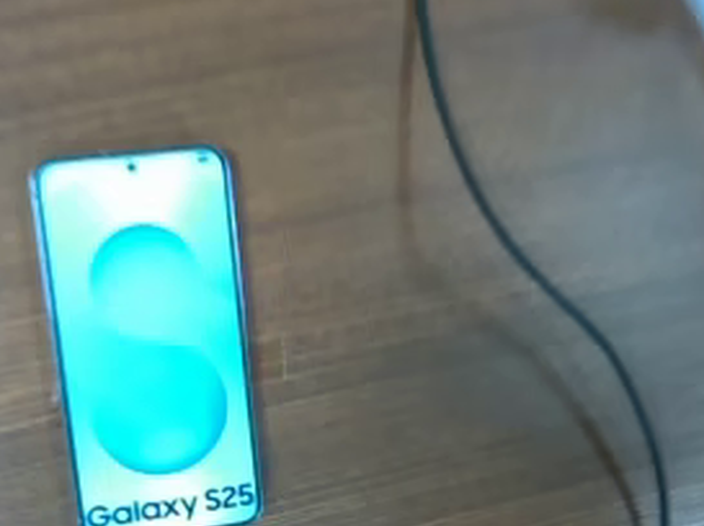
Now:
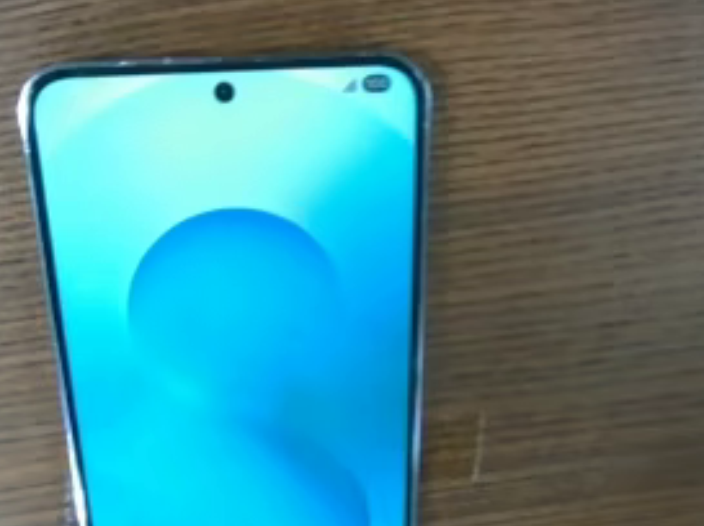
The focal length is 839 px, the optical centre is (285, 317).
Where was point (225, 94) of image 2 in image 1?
[132, 168]
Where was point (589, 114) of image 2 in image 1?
[308, 174]
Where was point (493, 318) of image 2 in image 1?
[279, 282]
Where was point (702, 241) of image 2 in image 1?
[378, 234]
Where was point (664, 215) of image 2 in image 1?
[355, 222]
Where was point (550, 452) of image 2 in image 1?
[323, 359]
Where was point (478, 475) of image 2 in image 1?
[286, 375]
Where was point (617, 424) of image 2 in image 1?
[356, 339]
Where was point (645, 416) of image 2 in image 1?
[370, 334]
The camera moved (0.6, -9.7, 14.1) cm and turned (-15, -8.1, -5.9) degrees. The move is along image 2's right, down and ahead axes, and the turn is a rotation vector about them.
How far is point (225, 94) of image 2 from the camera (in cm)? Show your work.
Same point in image 1: (132, 168)
Lens distortion: small
Corrected for the turn = (132, 168) rotated by (15, 8.1, 5.9) degrees = (274, -82)
Disparity in y = -82 - 94 = -176 px
Pixels from centre = -82 - 317 = -399 px
Depth = (focal length * move down - pixels from centre * move ahead) / disparity = (839 * (-9.7) - (-399) * 14.1) / (-176) = (-8138.3 - (-5625.9)) / (-176) = -2512.4 / (-176) = 14.3 cm
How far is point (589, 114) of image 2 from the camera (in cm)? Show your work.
Same point in image 1: (308, 174)
Lens distortion: small
Corrected for the turn = (308, 174) rotated by (15, 8.1, 5.9) degrees = (464, -63)
Disparity in y = -63 - 114 = -177 px
Pixels from centre = -63 - 317 = -380 px
Depth = (focal length * move down - pixels from centre * move ahead) / disparity = (839 * (-9.7) - (-380) * 14.1) / (-177) = (-8138.3 - (-5358)) / (-177) = -2780.3 / (-177) = 15.7 cm
